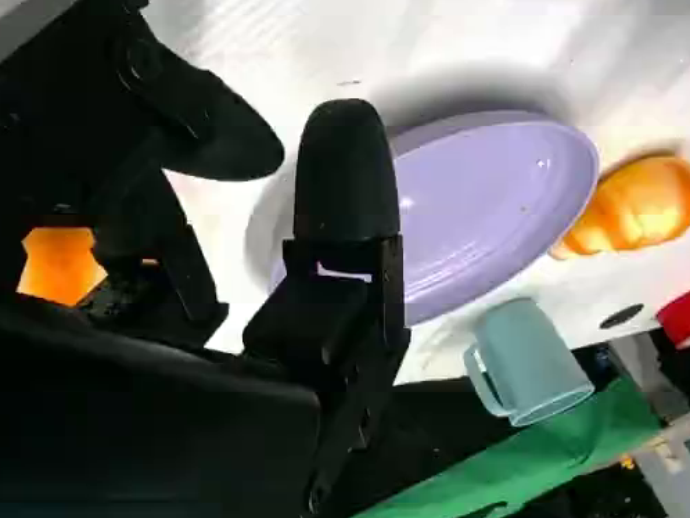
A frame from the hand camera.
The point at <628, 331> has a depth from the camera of 74.7 cm.
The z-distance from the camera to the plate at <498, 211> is 34.5 cm.
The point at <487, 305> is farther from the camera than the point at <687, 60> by 19.4 cm.
